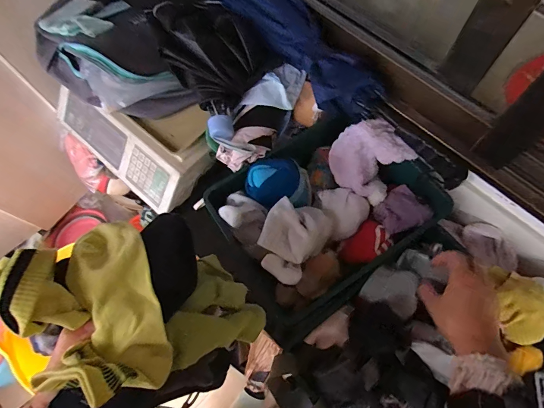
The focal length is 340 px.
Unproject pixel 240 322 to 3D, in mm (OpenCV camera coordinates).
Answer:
(-35, 132, 374)

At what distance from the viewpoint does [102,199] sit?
1448 millimetres

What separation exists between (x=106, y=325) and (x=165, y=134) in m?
0.342

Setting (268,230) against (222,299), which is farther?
(268,230)

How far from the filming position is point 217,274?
15.93 inches

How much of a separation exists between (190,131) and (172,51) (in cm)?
12.0

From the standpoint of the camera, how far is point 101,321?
0.984ft

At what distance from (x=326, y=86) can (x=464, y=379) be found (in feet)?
1.299

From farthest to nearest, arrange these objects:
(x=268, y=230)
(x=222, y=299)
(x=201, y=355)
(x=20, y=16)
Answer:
(x=20, y=16)
(x=268, y=230)
(x=222, y=299)
(x=201, y=355)

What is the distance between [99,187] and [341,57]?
94.4 centimetres

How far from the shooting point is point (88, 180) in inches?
41.44

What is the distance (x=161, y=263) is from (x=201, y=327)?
78 mm

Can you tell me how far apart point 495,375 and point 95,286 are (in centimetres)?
37.2

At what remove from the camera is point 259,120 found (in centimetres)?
54.8

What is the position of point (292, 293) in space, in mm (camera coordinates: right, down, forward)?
(31, 135, 507)

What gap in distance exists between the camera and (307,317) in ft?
1.561

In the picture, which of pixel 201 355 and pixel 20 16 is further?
pixel 20 16

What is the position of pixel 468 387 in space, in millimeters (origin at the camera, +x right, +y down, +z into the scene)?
(185, 173, 316)

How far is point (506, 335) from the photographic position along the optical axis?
1.417 feet

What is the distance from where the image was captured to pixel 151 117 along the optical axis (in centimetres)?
56.0

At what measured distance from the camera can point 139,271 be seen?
309 mm

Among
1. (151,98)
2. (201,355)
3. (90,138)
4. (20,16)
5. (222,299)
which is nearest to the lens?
(201,355)

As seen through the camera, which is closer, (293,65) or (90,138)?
(293,65)
